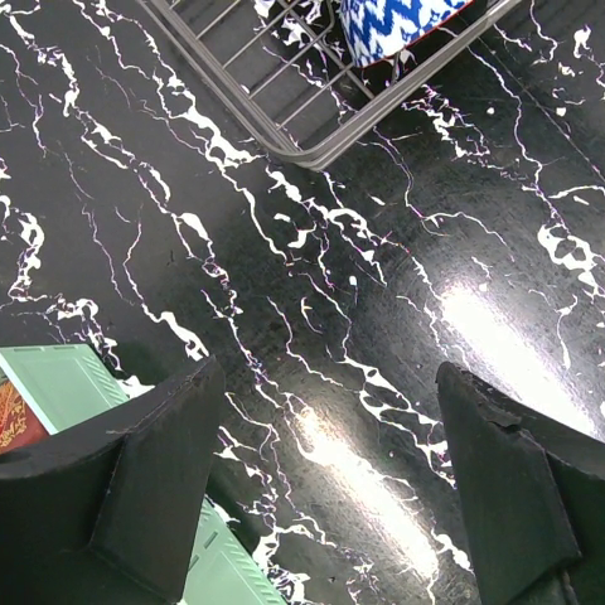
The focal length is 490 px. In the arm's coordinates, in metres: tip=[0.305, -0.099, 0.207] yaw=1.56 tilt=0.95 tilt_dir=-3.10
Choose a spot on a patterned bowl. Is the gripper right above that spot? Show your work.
Patterned bowl: pixel (380, 25)
Where the gripper would land: (354, 358)
Error right in the image ≈ 0.015 m
Error up in the image ≈ 0.182 m
Image right, in the arm's axes = (cos(yaw), sin(yaw)) = (cos(1.56), sin(1.56)) = (0.011, 1.000)
Image up, in the arm's axes = (-sin(yaw), cos(yaw)) = (-1.000, 0.011)
Move = error right × image right + error up × image up = 0.015 × (0.011, 1.000) + 0.182 × (-1.000, 0.011) = (-0.182, 0.017) m
Target = tip + move = (0.305, -0.099) + (-0.182, 0.017) = (0.123, -0.082) m
Length of the move = √((-0.182)² + 0.017²) = 0.183 m
Lined up (within 0.02 m)? 0.183 ≥ 0.02, so no
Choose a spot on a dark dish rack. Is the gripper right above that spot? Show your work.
Dark dish rack: pixel (274, 57)
Where the gripper would land: (354, 358)
Error right in the image ≈ -0.061 m
Error up in the image ≈ 0.220 m
Image right, in the arm's axes = (cos(yaw), sin(yaw)) = (cos(1.56), sin(1.56)) = (0.011, 1.000)
Image up, in the arm's axes = (-sin(yaw), cos(yaw)) = (-1.000, 0.011)
Move = error right × image right + error up × image up = -0.061 × (0.011, 1.000) + 0.220 × (-1.000, 0.011) = (-0.221, -0.059) m
Target = tip + move = (0.305, -0.099) + (-0.221, -0.059) = (0.084, -0.158) m
Length of the move = √((-0.221)² + (-0.059)²) = 0.229 m
Lined up (within 0.02 m)? 0.229 ≥ 0.02, so no
